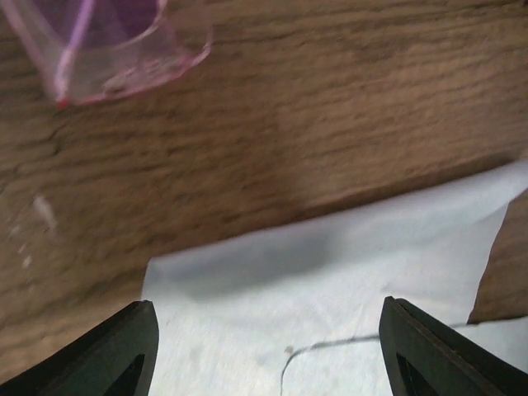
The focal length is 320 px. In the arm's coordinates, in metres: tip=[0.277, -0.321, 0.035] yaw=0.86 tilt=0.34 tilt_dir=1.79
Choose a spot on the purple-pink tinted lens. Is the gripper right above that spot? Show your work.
Purple-pink tinted lens: at (107, 41)
Spot straight below the gripper: (254, 281)
Gap right in the picture ~ -0.044 m
Gap up in the picture ~ 0.082 m
Picture right, in the arm's axes = (cos(yaw), sin(yaw)) = (cos(0.86), sin(0.86)) = (0.652, 0.758)
Picture up, in the arm's axes = (-sin(yaw), cos(yaw)) = (-0.758, 0.652)
Move = gap right * picture right + gap up * picture up = -0.044 * (0.652, 0.758) + 0.082 * (-0.758, 0.652) = (-0.091, 0.020) m
New position = tip + move = (0.277, -0.321) + (-0.091, 0.020) = (0.186, -0.301) m
Length of the move = sqrt((-0.091)**2 + 0.020**2) = 0.093 m
Lined up (within 0.02 m)? 0.093 >= 0.02, so no
